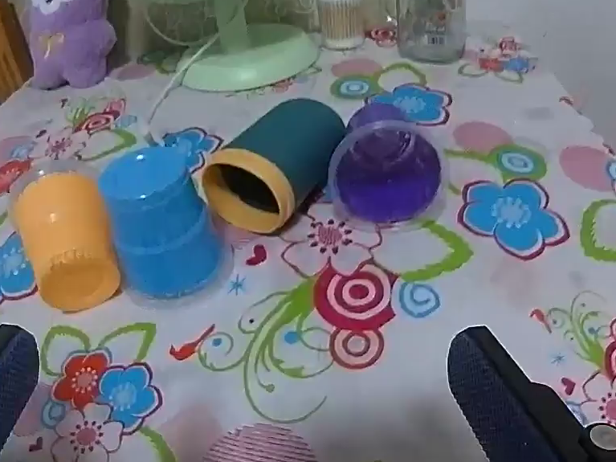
Quick check: width of the blue cup seen at [167, 243]?
=> Probably around 5.9 centimeters.
How far away from the viewer does the blue cup seen at [167, 243] sit?
=> The blue cup seen at [167, 243] sits about 28.4 centimeters away.
How long does the blue cup seen at [167, 243] measure from end to end?
=> Looks like 9.3 centimeters.
How far does the camera sit from the orange cup seen at [60, 217]?
=> Maybe 29.6 centimeters.
What is the direct line distance between the orange cup seen at [60, 217] and the blue cup seen at [167, 243]?
=> That's roughly 7.3 centimeters.
